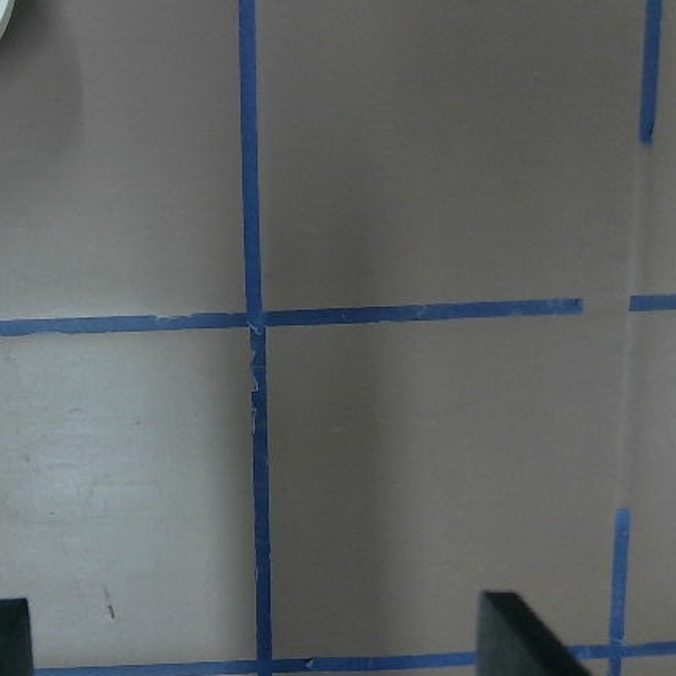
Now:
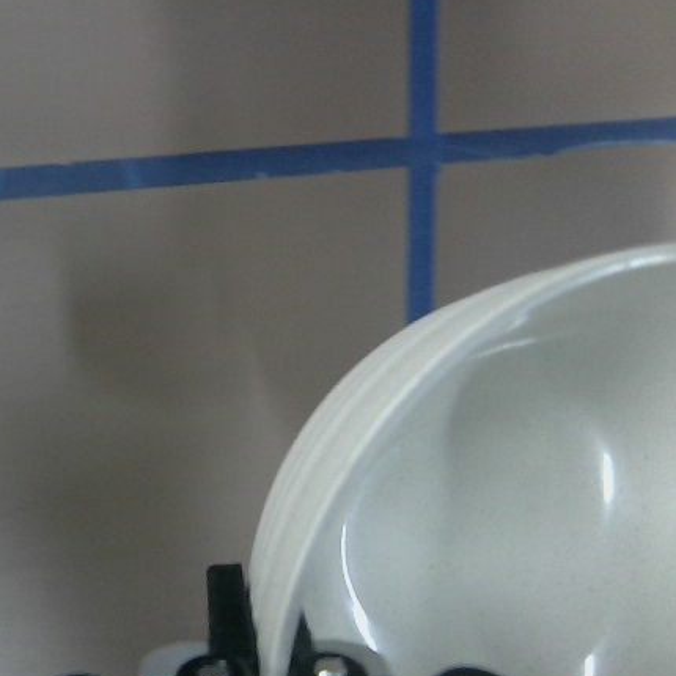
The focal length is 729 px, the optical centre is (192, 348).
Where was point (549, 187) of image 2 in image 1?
out of view
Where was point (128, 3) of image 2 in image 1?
out of view
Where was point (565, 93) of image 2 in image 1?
out of view
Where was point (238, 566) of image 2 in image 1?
on the gripper
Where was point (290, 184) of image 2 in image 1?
out of view
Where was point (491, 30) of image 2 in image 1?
out of view
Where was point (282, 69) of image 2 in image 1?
out of view
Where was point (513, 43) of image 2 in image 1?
out of view
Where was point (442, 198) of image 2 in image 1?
out of view
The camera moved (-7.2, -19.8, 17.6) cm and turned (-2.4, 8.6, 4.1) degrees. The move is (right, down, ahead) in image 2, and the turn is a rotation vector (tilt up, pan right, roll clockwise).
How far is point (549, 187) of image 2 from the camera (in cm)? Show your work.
Same point in image 1: out of view, so can't triangulate
Estimated depth ≈ 26.0 cm
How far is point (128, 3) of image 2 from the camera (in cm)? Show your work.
Same point in image 1: out of view, so can't triangulate
Estimated depth ≈ 22.8 cm
